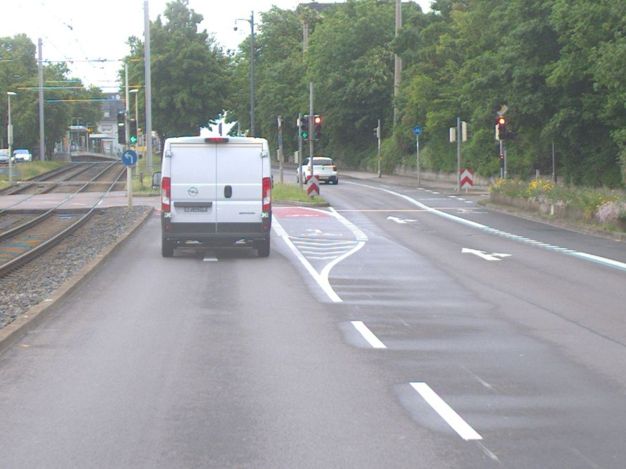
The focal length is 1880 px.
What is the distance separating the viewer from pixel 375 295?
2478 cm

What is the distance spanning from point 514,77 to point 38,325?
158 ft

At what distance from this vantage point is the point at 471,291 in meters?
25.8

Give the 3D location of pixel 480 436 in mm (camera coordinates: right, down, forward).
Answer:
(1056, 1268, 11944)

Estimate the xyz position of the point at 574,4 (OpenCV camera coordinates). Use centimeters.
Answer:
(854, -745, 6170)

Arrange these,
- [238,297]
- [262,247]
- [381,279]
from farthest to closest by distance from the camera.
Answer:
[262,247] > [381,279] > [238,297]

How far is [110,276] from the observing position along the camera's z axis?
28797 millimetres

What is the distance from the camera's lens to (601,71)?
199ft

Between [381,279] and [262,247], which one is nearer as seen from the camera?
[381,279]

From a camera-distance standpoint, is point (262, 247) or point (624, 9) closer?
point (262, 247)

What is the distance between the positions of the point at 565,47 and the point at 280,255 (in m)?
32.3

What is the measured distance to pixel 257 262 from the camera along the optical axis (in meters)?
32.8

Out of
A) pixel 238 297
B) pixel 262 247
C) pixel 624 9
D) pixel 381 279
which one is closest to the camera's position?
pixel 238 297

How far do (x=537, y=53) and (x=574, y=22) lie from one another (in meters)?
3.65

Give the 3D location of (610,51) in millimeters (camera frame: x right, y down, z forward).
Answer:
(8438, -5161, 53648)

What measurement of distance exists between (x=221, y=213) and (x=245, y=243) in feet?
4.06

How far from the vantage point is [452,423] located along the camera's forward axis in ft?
41.0

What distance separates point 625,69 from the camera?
53878 mm

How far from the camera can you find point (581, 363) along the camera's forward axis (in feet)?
54.5

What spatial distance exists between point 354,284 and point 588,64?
116 ft

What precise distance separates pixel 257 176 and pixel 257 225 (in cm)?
86

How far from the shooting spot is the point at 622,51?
53028mm
